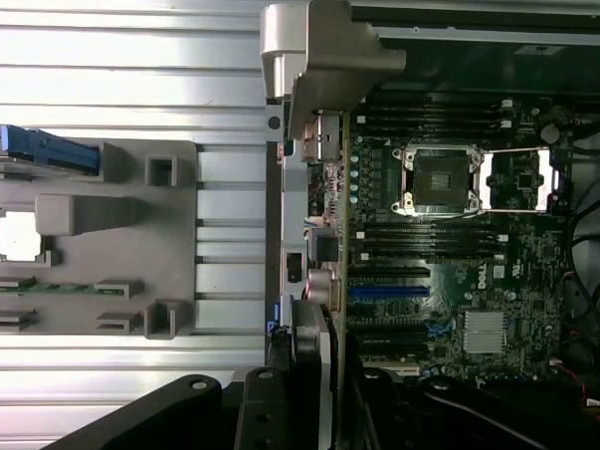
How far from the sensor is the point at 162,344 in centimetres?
42.3

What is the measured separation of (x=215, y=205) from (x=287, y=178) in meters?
0.179

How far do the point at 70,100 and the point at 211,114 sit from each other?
0.150 metres

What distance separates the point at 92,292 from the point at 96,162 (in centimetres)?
12.9

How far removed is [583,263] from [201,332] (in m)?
0.427

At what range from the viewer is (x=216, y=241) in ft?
1.382

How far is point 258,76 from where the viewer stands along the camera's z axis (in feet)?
1.352

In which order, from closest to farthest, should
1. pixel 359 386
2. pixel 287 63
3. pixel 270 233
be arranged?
pixel 359 386 → pixel 287 63 → pixel 270 233

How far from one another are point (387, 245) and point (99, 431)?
35.5 centimetres

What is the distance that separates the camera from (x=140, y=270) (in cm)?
41.3

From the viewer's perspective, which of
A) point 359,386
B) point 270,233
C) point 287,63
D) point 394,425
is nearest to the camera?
point 394,425

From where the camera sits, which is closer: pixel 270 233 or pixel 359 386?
pixel 359 386

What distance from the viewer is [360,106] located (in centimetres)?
39.3

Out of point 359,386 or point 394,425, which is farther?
point 359,386

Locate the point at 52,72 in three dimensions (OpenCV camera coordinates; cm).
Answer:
(-26.0, -16.1, 40.4)

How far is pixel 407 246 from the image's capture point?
1.341 ft

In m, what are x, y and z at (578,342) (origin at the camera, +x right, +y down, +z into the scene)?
(0.299, 0.127, 0.420)

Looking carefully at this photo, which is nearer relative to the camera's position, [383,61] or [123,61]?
[383,61]

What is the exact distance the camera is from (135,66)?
40.7 centimetres

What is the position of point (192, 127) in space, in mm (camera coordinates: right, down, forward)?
(-114, -103, 413)

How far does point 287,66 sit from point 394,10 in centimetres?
7.7

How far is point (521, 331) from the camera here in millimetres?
421

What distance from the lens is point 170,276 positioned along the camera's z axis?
16.33 inches
